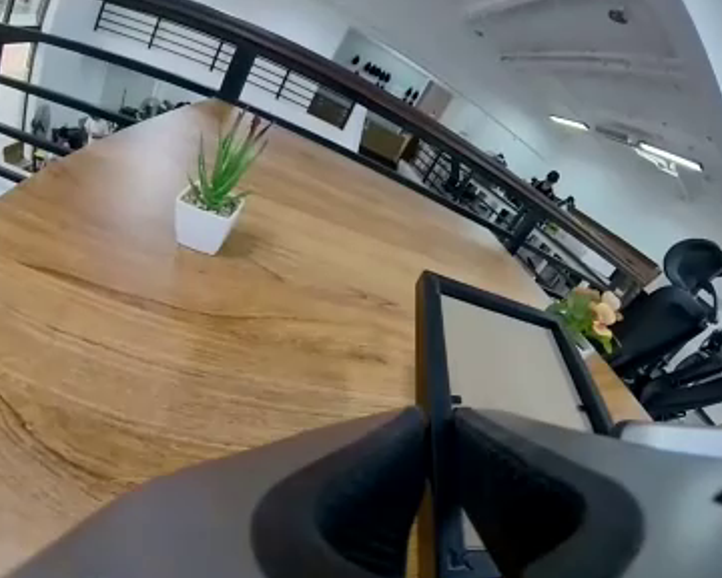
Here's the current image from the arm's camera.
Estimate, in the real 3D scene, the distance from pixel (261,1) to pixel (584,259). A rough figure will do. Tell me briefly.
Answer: Pixel (584,259) lies at a distance from pixel (261,1) of about 605cm.
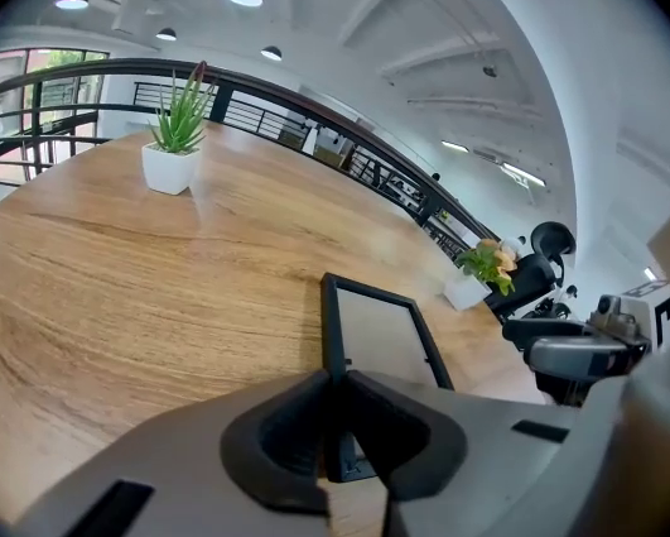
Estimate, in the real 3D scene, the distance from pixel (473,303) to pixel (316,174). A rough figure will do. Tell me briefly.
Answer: Pixel (316,174) lies at a distance from pixel (473,303) of about 51cm.
